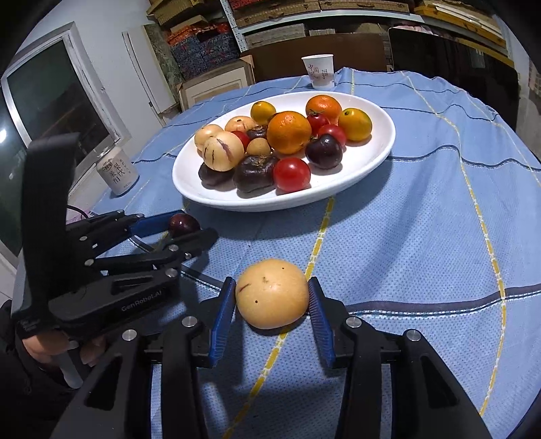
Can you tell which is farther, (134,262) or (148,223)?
(148,223)

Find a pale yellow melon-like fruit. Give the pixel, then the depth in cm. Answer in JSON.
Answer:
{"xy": [272, 297], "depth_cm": 10.1}

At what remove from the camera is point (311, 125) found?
0.198m

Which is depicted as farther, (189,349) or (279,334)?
(279,334)

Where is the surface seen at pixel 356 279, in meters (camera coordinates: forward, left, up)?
(0.122, -0.054, -0.031)

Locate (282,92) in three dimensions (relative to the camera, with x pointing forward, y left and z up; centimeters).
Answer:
(42.2, -2.6, 33.2)

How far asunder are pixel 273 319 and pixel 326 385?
1.93 inches

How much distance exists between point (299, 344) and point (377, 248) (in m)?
0.082

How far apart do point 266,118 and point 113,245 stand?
246 millimetres

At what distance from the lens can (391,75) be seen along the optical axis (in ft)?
1.258

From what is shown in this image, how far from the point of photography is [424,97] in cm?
27.7

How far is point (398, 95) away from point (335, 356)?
45.1cm

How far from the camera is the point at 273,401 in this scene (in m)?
0.087

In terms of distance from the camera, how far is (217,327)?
0.078 meters

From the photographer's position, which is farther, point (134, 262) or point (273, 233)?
point (273, 233)

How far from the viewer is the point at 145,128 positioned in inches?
45.61

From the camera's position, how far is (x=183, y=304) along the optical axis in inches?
5.72

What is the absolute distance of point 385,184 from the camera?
164 millimetres
